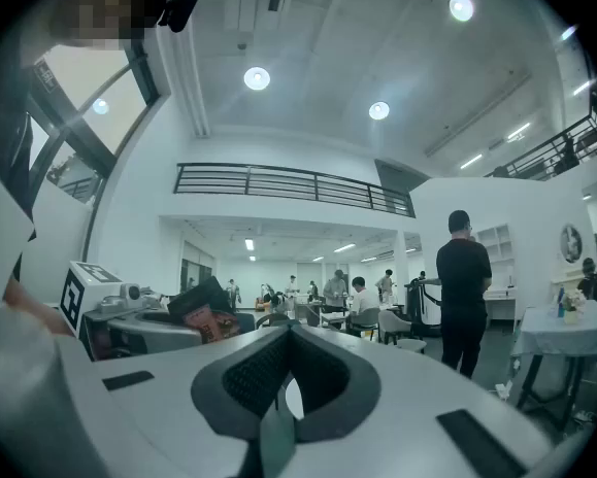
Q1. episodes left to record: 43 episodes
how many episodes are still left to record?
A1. 43 episodes

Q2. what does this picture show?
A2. a fisheye view past a dark two-jawed gripper into a bright, high-ceilinged white room with several people in it.

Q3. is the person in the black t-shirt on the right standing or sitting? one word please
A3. standing

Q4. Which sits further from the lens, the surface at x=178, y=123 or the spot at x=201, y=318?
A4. surface at x=178, y=123

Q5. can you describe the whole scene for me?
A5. it's a wide fisheye view of a big white indoor space with round ceiling lights and a balcony with a dark railing. a person in dark clothes stands on the right near a table with a light cloth, and more people are standing or sitting around tables further back. the gripper's dark jaws are in the foreground, and there are large windows on the left.

